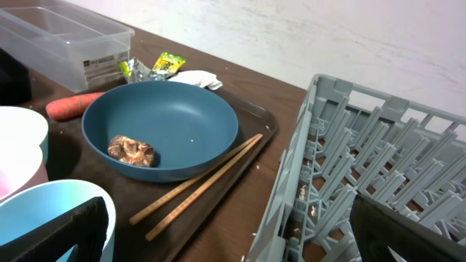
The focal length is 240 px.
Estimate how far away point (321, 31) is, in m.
0.526
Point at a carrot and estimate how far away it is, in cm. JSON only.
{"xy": [65, 108], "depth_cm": 33.9}
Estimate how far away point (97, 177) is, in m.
0.280
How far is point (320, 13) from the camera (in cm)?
51.1
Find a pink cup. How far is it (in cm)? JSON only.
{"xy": [25, 163], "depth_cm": 25.3}
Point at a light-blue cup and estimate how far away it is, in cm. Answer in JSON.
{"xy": [42, 202], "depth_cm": 16.9}
